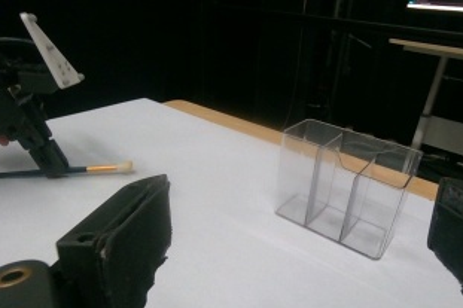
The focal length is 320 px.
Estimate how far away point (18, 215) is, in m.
0.34
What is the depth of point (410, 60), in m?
1.80
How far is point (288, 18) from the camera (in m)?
1.19
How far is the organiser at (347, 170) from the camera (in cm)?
31.5
